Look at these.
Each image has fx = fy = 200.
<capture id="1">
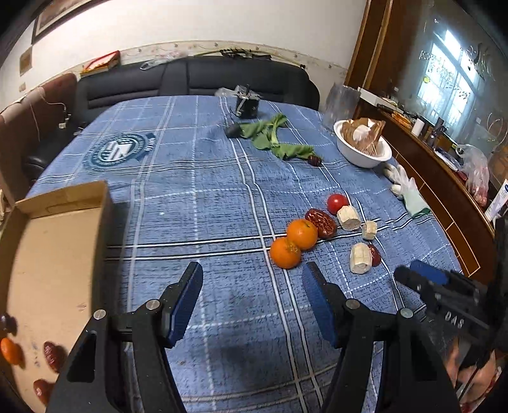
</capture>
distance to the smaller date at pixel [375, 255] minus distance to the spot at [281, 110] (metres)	-0.319
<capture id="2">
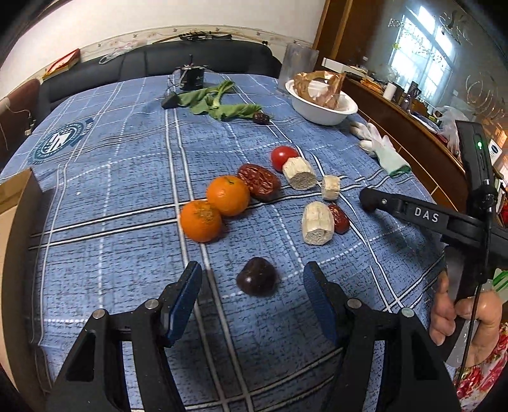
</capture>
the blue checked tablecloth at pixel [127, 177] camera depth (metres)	0.171
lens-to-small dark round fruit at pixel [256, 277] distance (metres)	0.117
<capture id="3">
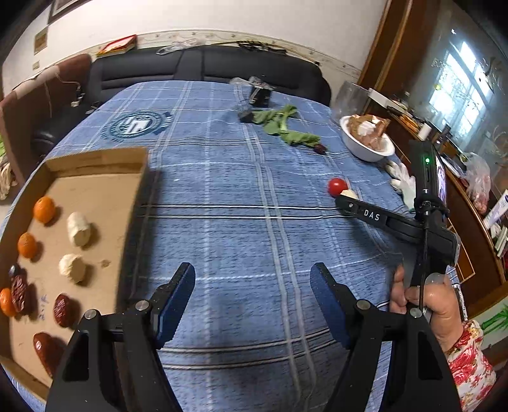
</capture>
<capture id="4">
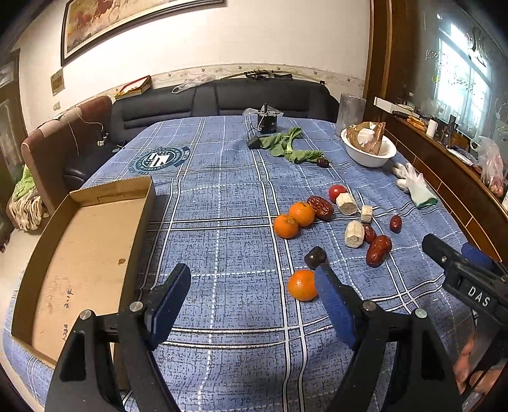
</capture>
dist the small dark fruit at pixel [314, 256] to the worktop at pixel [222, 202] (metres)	0.163
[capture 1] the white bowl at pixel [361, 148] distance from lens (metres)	0.362
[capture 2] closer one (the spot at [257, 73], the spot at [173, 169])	spot at [173, 169]
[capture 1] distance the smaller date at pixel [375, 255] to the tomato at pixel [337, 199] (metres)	0.094
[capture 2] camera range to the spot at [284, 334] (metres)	0.111
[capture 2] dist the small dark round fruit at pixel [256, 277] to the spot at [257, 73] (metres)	1.300
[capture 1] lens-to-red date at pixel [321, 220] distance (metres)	0.227
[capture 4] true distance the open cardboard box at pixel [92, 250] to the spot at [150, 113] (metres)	1.390
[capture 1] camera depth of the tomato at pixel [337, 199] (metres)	0.255
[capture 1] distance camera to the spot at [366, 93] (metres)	0.792
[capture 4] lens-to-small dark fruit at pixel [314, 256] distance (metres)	0.208
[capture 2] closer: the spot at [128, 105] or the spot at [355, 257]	spot at [355, 257]
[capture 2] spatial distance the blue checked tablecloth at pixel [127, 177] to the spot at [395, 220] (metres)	0.318
